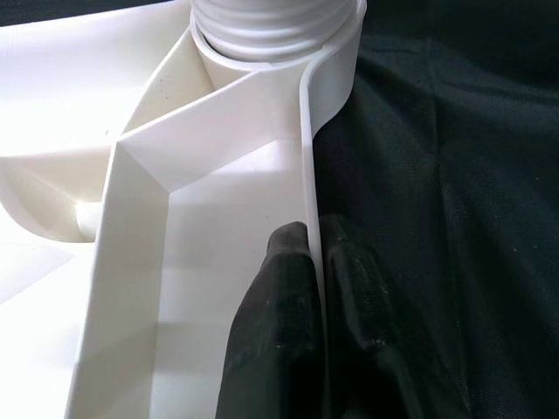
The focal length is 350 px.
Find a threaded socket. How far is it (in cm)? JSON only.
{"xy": [272, 26], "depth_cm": 9.6}
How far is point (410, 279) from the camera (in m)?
0.102
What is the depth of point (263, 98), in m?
0.122
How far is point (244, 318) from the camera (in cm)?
6.1
